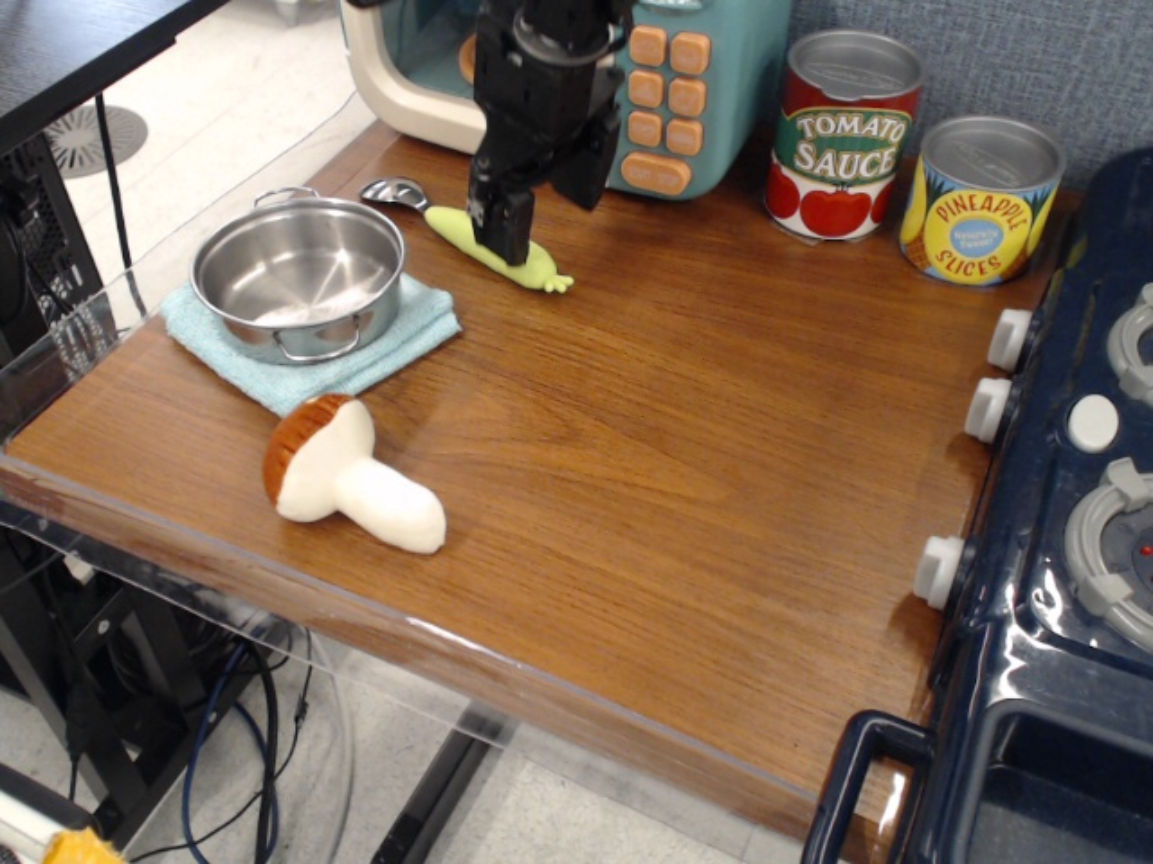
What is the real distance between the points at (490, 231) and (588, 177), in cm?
5.9
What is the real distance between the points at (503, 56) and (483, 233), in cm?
8.7
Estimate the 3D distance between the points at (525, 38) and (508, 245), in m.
0.092
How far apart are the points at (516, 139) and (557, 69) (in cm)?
4.6
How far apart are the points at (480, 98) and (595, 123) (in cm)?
5.9
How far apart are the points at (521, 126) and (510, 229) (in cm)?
4.4
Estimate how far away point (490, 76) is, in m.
0.468
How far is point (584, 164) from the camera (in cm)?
52.8
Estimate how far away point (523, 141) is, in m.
0.475
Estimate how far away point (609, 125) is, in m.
0.511
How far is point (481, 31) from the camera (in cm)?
45.5
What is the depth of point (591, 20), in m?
0.422
